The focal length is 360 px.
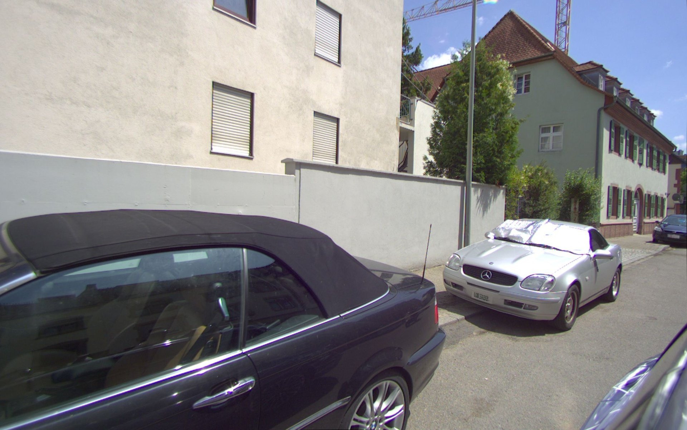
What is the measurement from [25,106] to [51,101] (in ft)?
1.02

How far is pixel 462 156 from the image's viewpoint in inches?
389

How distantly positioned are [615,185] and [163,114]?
74.8ft

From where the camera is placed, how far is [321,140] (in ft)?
29.8

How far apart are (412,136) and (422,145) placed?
557 millimetres

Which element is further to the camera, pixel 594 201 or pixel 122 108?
pixel 594 201

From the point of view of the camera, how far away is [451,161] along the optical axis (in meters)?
10.1

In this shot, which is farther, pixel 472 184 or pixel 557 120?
pixel 557 120

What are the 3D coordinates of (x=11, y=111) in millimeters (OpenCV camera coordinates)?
(-4424, -1289, 4799)

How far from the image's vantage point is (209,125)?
6848mm

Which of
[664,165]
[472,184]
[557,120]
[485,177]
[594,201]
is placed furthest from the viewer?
[664,165]

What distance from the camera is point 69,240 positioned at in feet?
4.15

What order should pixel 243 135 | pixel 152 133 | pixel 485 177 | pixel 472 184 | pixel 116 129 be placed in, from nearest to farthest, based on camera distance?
pixel 116 129 < pixel 152 133 < pixel 243 135 < pixel 472 184 < pixel 485 177

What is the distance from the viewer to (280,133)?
8110mm

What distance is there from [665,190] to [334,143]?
1265 inches

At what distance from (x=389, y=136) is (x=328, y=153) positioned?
109 inches

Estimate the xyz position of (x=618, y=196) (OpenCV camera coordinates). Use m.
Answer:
(15.85, -0.76, 20.15)

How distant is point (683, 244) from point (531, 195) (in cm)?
1175

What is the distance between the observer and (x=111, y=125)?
563 cm

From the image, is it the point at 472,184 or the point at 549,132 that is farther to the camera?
the point at 549,132

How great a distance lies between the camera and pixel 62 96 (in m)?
5.17

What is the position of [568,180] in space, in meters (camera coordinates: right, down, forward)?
(10.44, -1.31, 16.14)

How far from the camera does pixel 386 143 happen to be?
439 inches
